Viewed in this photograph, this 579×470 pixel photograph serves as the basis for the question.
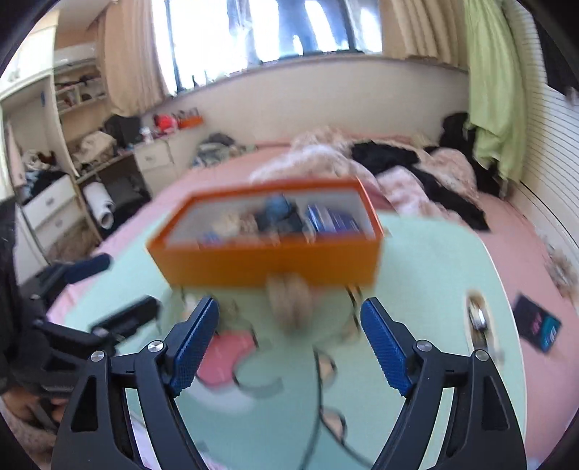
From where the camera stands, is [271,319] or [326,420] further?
[271,319]

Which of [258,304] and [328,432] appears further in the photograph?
[258,304]

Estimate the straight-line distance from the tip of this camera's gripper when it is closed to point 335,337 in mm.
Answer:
83

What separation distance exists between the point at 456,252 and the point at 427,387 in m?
0.263

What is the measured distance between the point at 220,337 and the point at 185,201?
0.186m

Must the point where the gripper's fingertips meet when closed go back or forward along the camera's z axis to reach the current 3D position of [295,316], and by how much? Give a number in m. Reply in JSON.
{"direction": "forward", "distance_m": 0.040}

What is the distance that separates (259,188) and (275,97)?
119.4 centimetres

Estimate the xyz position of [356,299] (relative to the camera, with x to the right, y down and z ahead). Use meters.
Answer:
(0.069, 0.055, 0.214)

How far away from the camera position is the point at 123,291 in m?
0.261

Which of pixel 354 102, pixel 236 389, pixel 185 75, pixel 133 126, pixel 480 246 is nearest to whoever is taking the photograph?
pixel 236 389

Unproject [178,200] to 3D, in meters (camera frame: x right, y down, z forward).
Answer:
(-0.515, -0.209, 0.956)

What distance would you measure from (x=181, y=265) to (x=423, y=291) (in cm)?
26.5

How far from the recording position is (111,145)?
132.4 centimetres

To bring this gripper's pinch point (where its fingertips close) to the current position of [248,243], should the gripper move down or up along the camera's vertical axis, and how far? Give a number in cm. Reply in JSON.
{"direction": "up", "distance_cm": 3.8}

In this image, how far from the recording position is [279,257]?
0.207m

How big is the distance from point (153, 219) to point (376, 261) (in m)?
0.930

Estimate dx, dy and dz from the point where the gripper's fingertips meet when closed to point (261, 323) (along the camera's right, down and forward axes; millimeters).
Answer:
(-27, 39, 77)

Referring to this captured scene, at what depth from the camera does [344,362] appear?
0.164 m

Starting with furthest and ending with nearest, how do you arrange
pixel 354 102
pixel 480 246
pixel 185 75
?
pixel 185 75
pixel 354 102
pixel 480 246

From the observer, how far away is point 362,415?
4.90 inches

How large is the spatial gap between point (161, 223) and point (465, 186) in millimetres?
920

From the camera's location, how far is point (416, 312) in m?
0.187

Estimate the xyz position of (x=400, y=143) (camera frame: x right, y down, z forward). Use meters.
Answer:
(0.586, -0.530, 0.979)

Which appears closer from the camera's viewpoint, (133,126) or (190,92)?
(190,92)

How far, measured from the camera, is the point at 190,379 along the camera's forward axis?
6.9 cm

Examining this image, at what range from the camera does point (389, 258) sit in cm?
25.1

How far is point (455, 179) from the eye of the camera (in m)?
0.585
